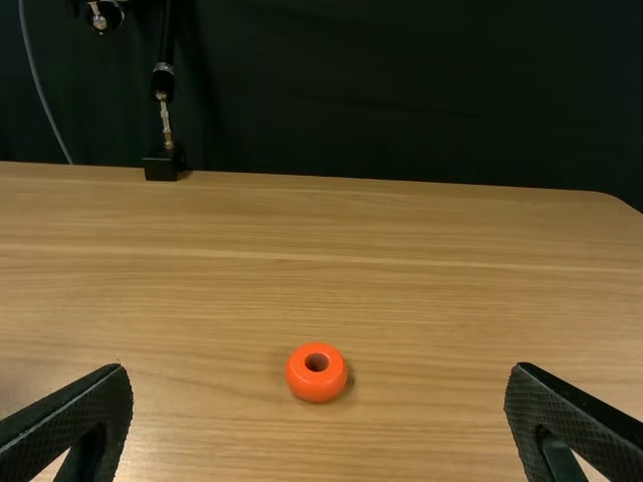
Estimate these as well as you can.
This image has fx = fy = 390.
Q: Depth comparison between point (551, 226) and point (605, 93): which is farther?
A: Point (605, 93)
